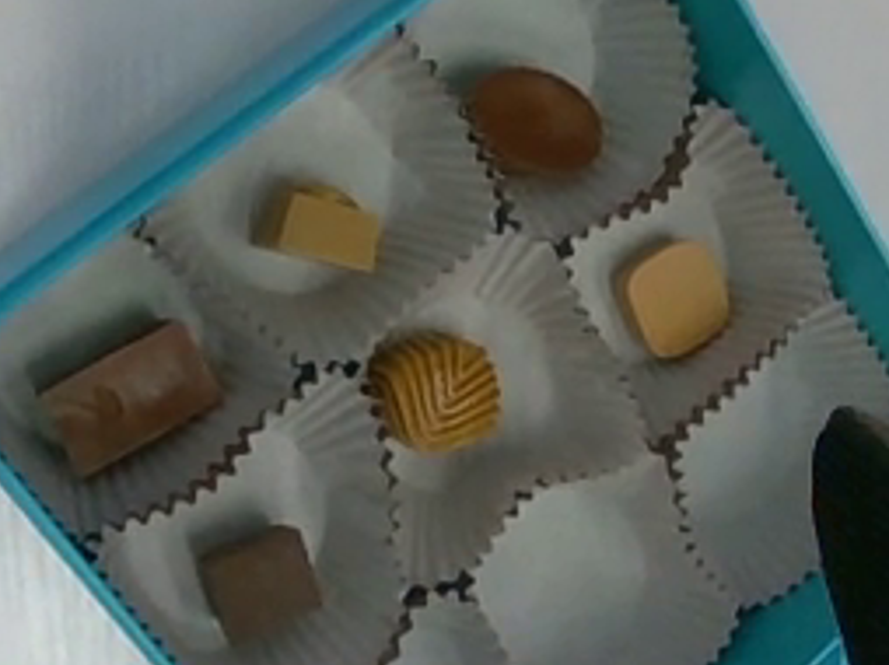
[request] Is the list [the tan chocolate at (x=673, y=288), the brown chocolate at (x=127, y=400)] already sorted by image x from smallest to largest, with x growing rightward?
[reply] no
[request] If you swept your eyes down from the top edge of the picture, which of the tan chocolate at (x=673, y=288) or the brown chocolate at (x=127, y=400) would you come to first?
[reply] the tan chocolate
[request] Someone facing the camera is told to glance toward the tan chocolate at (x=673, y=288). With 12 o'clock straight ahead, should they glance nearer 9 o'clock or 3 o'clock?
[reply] 9 o'clock
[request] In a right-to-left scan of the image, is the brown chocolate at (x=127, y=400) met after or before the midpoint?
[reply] after
